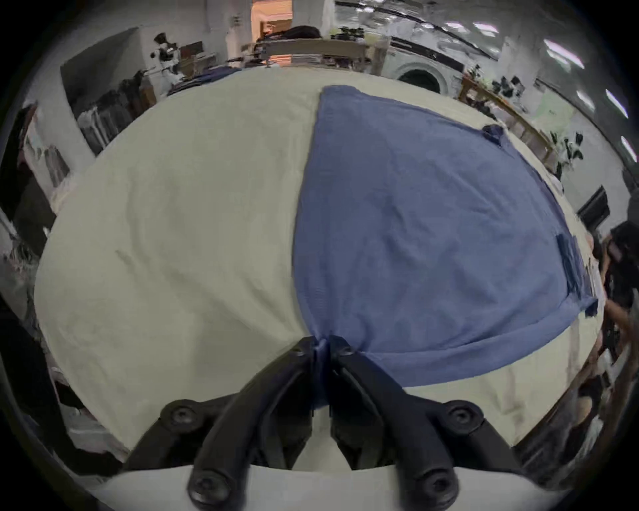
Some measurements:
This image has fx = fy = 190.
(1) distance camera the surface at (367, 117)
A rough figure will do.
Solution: 24 centimeters
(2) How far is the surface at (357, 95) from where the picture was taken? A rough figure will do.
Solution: 28 centimeters
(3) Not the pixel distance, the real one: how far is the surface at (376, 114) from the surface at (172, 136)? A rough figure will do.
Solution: 35 centimeters
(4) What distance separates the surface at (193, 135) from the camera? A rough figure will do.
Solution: 21 centimeters
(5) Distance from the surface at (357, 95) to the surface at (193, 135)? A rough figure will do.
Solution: 31 centimeters
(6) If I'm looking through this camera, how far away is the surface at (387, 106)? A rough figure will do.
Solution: 27 centimeters
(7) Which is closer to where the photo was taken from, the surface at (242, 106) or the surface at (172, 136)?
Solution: the surface at (172, 136)
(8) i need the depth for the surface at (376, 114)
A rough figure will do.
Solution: 25 centimeters
